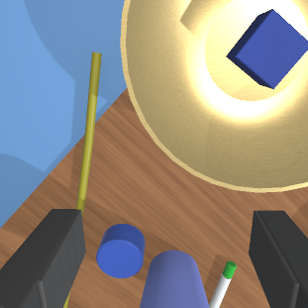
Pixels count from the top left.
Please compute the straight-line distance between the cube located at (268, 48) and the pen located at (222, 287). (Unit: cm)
20.5 centimetres.

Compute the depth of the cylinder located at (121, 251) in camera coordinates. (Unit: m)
0.235 metres.

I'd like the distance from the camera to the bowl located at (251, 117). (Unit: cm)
21.8 centimetres.

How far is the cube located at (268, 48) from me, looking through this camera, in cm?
17.5 centimetres.

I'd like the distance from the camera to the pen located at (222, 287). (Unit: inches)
10.4 inches.

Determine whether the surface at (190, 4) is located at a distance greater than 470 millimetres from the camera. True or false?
False.

